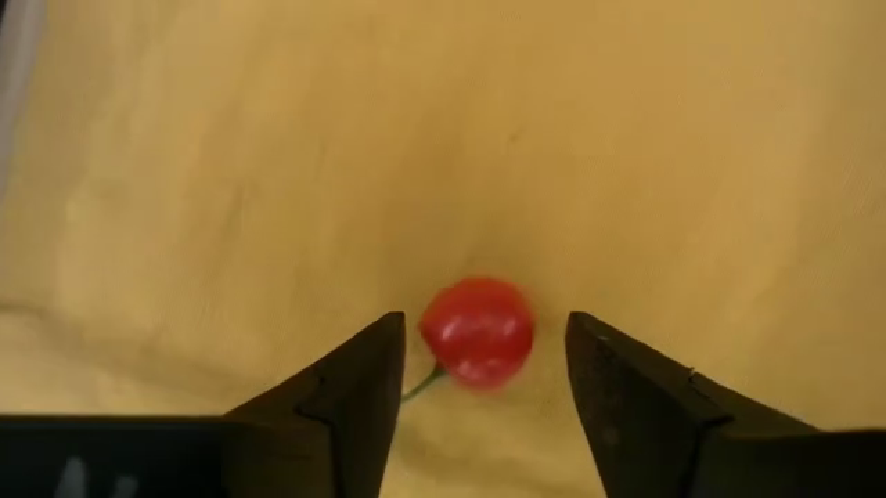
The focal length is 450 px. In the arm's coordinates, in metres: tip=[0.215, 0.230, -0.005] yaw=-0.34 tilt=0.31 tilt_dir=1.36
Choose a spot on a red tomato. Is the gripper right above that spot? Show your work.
Red tomato: pixel (478, 323)
Where the gripper would land: (488, 332)
Error right in the image ~ -0.003 m
Error up in the image ~ 0.004 m
Image right, in the arm's axes = (cos(yaw), sin(yaw)) = (cos(-0.34), sin(-0.34)) = (0.943, -0.333)
Image up, in the arm's axes = (-sin(yaw), cos(yaw)) = (0.333, 0.943)
Move = error right * image right + error up * image up = -0.003 * (0.943, -0.333) + 0.004 * (0.333, 0.943) = (-0.001, 0.005) m
New position = tip + move = (0.215, 0.230) + (-0.001, 0.005) = (0.214, 0.235) m
Distance to move = sqrt((-0.001)**2 + 0.005**2) = 0.005 m
Lined up (within 0.02 m)? 0.005 < 0.02, so yes
